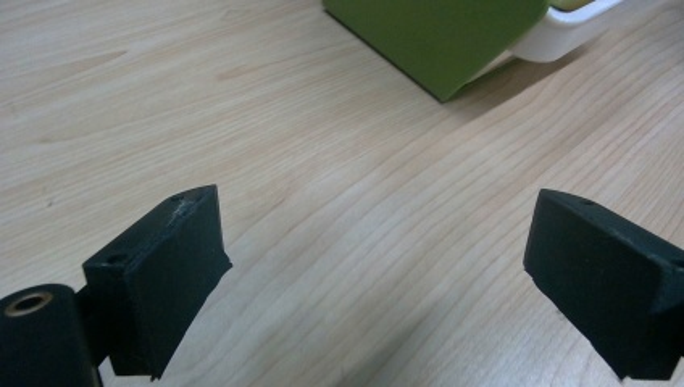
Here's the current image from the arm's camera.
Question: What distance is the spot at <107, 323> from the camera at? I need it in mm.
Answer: 62 mm

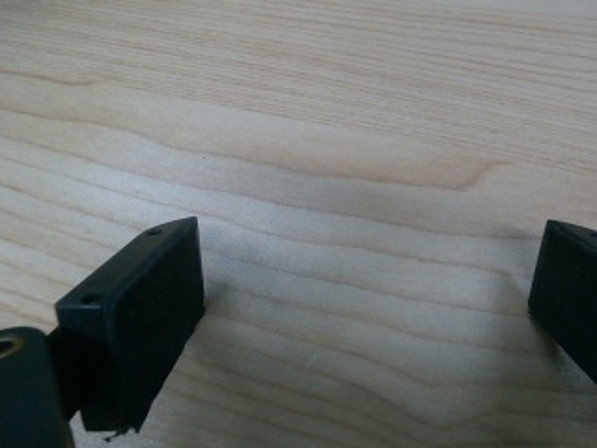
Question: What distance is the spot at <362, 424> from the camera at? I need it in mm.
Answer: 87 mm

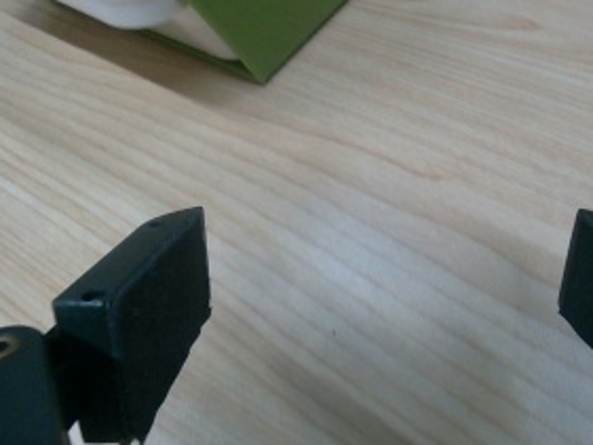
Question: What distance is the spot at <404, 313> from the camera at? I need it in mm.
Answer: 125 mm

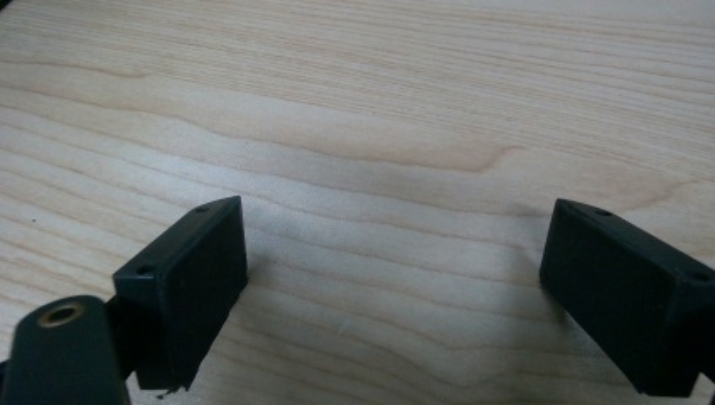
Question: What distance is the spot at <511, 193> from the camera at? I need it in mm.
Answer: 112 mm

